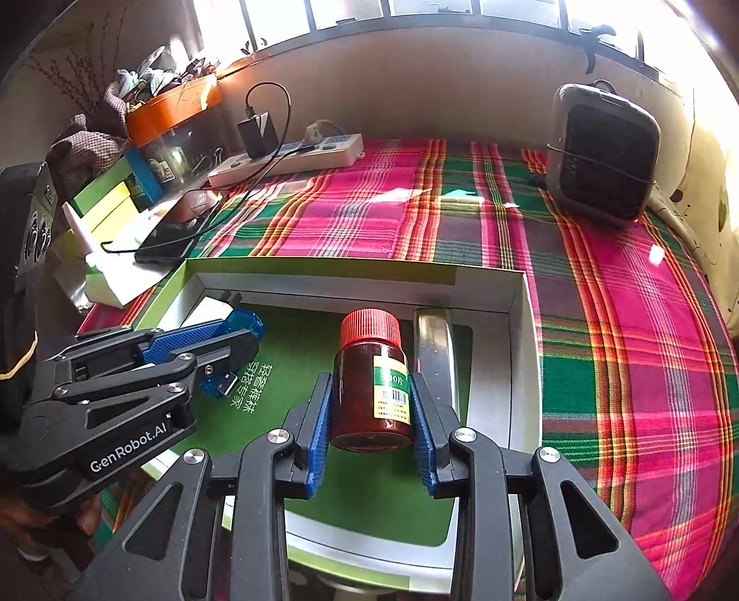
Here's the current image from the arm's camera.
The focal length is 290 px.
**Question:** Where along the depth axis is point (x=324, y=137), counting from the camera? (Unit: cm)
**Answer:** 37.0 cm

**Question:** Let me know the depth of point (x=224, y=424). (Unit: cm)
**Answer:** 14.0 cm

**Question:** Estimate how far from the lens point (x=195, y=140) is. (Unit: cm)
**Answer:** 43.3 cm

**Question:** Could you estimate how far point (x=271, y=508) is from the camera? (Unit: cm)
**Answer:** 5.1 cm

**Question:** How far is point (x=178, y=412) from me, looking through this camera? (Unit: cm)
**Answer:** 8.1 cm

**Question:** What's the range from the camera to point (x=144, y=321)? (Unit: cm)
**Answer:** 15.9 cm

